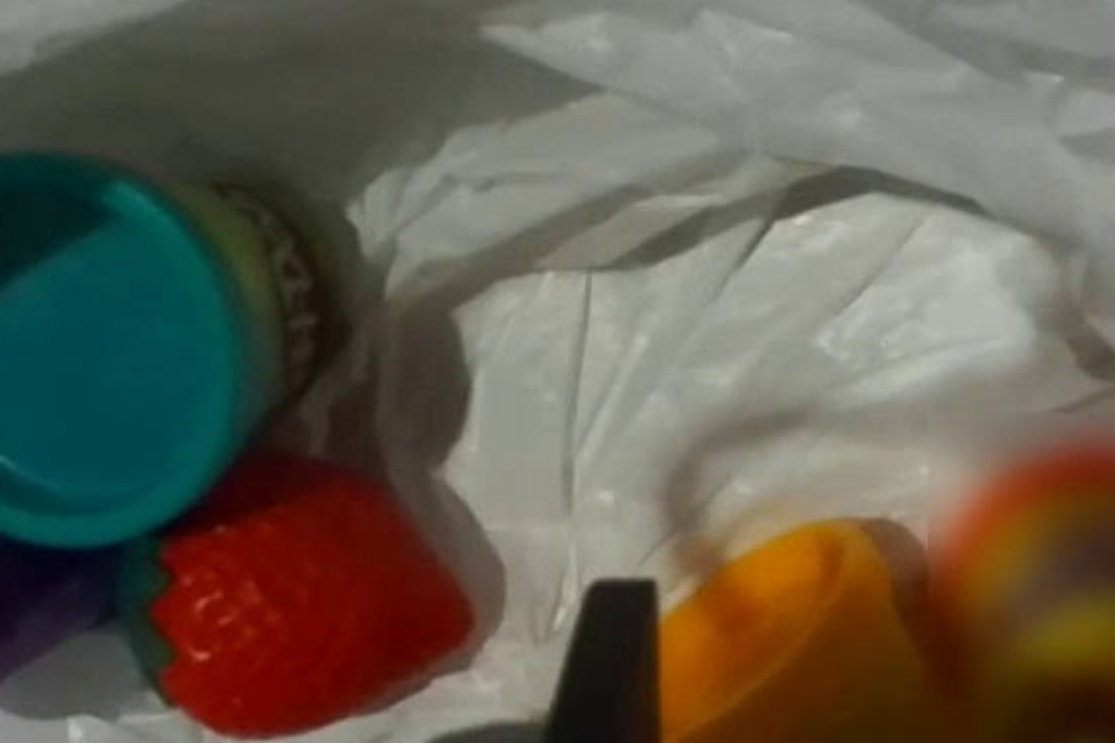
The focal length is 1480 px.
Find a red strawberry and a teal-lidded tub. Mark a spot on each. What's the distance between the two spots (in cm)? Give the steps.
Red strawberry: at (323, 611), depth: about 21.3 cm
Teal-lidded tub: at (53, 361), depth: about 19.1 cm
Gap in the image plane: about 4.5 cm
Depth gap = 21.3 - 19.1 = 2.2 cm
Distance = sqrt(gap in the image plane^2 + depth gap^2) = sqrt(4.5^2 + 2.2^2) = 5.0 cm
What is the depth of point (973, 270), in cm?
22.4
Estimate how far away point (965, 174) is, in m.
0.191
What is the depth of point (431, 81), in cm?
20.8
